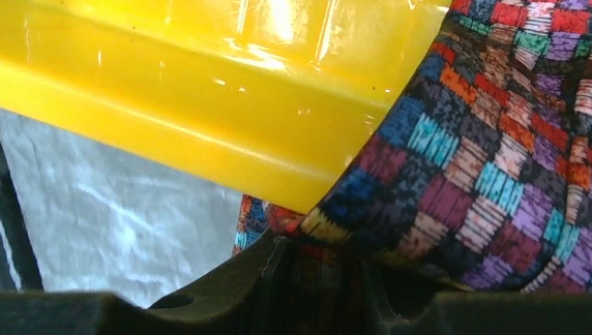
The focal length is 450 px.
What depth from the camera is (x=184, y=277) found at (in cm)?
18.5

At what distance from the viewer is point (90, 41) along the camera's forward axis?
0.141 meters

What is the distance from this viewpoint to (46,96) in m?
0.117

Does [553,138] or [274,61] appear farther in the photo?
[274,61]

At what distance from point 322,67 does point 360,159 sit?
0.071 metres

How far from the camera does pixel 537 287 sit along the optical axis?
75 mm

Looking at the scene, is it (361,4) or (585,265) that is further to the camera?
(361,4)

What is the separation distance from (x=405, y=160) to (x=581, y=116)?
0.042 metres

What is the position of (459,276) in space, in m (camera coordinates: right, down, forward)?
(0.030, 0.020, 0.079)

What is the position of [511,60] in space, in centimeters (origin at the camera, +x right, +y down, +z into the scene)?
(5.0, -2.5, 9.8)

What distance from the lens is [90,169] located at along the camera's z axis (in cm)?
18.6

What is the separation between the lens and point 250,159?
0.345 ft

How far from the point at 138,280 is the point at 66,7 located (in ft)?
0.350

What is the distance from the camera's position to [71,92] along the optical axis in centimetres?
11.5

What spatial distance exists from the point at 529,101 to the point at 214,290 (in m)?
0.070

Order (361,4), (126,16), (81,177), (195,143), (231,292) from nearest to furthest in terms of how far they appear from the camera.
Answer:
(231,292)
(195,143)
(361,4)
(126,16)
(81,177)

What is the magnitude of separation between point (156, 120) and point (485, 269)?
8.0 cm

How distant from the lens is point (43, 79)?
4.59 inches

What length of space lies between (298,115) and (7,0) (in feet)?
0.350

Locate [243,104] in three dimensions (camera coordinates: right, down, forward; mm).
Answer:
(-14, -17, 122)

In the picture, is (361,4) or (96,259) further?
(96,259)

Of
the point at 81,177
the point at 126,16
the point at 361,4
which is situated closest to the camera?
the point at 361,4

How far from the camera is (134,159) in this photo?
17.8 cm
